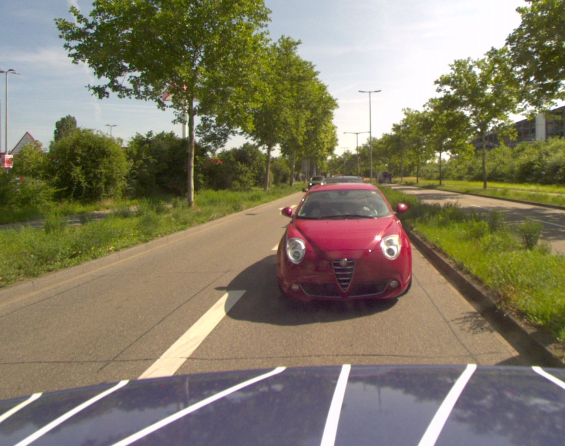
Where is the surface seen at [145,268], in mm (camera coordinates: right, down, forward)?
(-2561, 835, 7987)

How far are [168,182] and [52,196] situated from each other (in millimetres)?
10991

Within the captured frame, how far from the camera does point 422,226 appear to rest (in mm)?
9126

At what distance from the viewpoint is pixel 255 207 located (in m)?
19.4

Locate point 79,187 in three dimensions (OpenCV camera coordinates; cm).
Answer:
(-1010, -196, 2111)

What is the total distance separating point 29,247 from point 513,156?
199 feet

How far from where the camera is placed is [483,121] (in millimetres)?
27479

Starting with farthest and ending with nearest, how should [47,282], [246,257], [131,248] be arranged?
[131,248]
[246,257]
[47,282]

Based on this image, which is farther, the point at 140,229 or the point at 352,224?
the point at 140,229

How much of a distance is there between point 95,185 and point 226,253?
1486 cm

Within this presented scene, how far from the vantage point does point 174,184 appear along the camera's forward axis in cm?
2985

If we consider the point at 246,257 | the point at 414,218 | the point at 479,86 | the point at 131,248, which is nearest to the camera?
the point at 246,257

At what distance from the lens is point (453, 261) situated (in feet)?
18.7

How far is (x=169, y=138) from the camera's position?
101ft

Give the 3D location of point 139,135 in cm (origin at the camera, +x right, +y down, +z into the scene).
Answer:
(-1053, -679, 2995)

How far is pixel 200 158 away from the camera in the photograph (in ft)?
126

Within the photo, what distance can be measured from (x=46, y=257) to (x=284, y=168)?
73.1 m

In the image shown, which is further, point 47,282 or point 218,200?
point 218,200

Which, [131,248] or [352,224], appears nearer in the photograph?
[352,224]

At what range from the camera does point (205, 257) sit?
8.53m

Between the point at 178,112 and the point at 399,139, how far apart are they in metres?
47.6

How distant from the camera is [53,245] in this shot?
315 inches

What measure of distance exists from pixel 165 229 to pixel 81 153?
11323 mm
